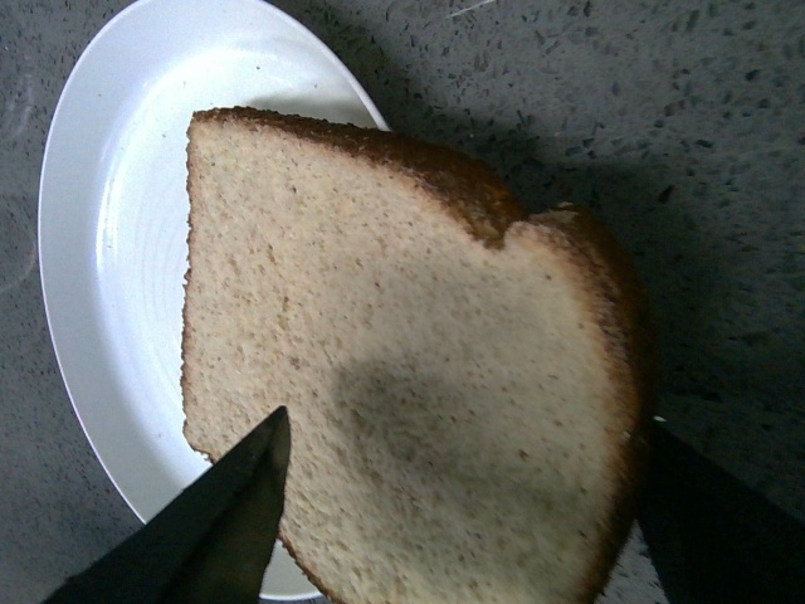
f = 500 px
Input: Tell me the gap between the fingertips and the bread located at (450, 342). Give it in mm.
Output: 18 mm.
